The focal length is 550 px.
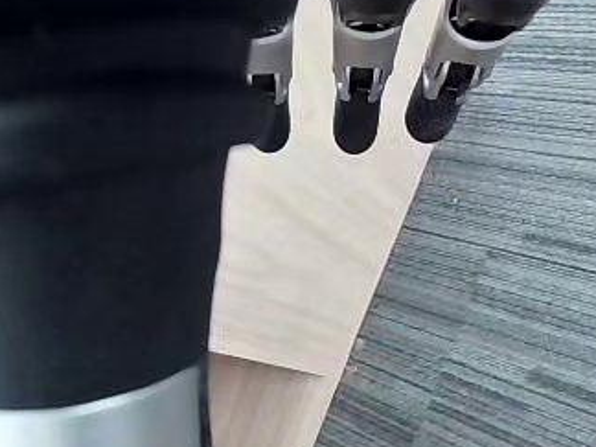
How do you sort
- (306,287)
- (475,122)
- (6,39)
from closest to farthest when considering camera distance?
(6,39) → (306,287) → (475,122)

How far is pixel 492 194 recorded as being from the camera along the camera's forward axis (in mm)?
677

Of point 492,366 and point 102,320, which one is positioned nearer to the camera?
point 102,320

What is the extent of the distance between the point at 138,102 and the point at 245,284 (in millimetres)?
439

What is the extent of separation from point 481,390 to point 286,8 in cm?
61.5

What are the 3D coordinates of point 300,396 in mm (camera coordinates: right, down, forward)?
(3, 208, 647)

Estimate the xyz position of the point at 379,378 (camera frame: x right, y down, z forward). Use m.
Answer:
(0.101, 0.191, 0.671)

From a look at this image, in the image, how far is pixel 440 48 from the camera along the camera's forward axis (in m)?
0.152

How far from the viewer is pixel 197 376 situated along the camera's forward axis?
0.062 meters

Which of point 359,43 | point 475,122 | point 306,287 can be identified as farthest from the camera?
point 475,122

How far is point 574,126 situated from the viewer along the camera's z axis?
2.144 feet

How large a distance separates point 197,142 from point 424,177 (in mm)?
699

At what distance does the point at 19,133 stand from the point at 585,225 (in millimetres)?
655

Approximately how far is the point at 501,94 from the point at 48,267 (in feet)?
2.415

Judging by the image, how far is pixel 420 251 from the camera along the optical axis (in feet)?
2.300

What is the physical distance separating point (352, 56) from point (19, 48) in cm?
13.5

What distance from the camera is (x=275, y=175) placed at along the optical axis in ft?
1.576

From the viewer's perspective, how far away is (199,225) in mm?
59

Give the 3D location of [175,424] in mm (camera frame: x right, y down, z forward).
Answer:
(-13, 22, 58)

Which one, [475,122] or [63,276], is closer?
[63,276]

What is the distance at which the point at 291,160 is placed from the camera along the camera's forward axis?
0.496 metres

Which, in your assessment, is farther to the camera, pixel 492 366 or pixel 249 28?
pixel 492 366

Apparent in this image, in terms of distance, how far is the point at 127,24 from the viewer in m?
0.048
